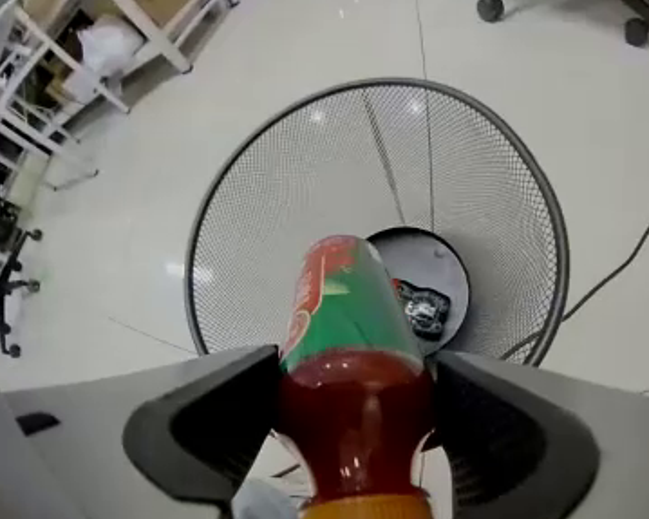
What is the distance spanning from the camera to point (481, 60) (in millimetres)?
431

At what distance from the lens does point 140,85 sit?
1.143m

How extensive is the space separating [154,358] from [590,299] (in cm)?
80.8

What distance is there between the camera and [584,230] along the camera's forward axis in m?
0.301

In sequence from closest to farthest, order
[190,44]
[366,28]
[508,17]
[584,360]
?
[584,360] < [508,17] < [366,28] < [190,44]

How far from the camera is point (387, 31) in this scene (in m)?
0.559

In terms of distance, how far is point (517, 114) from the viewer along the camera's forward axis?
0.377 meters

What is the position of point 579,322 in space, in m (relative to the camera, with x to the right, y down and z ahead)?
(0.341, 0.103, 0.285)

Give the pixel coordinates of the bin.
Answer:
[300,178]

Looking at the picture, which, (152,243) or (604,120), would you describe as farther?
(152,243)

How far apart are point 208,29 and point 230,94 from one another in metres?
0.766

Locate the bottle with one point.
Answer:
(344,310)

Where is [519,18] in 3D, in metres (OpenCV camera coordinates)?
(0.481, -0.584, 0.411)

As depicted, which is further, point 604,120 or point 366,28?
point 366,28

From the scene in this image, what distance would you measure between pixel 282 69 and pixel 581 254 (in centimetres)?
82.7

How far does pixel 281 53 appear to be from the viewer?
702 mm

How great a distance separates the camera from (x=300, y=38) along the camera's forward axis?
2.267ft

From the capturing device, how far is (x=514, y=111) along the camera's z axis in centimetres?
38.2

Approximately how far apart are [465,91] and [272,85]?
515mm
